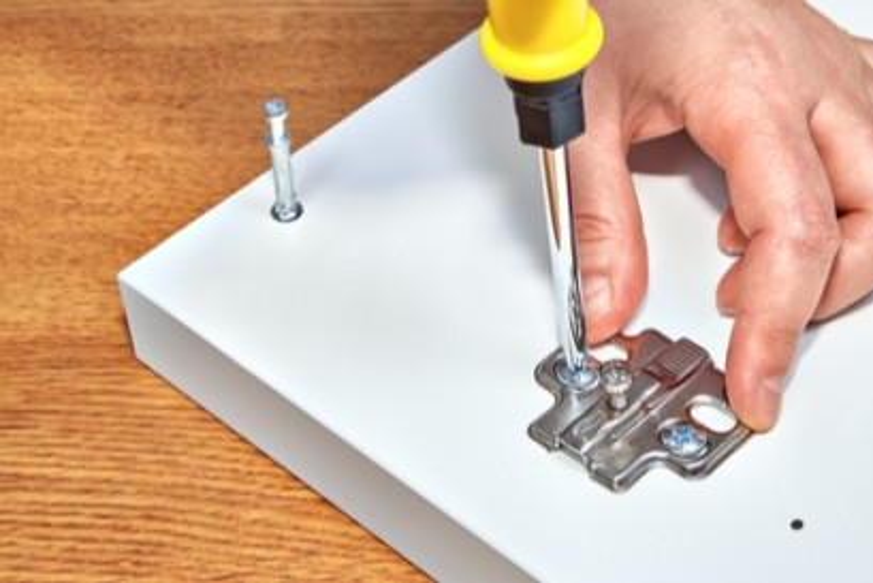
For a two-finger grasp, how wide is the metal screwdriver shaft seen at (564, 268) in cm?
=> 0.7
Give the depth of the metal screwdriver shaft seen at (564, 268) relative to the camera. (in cm)
=> 96.5
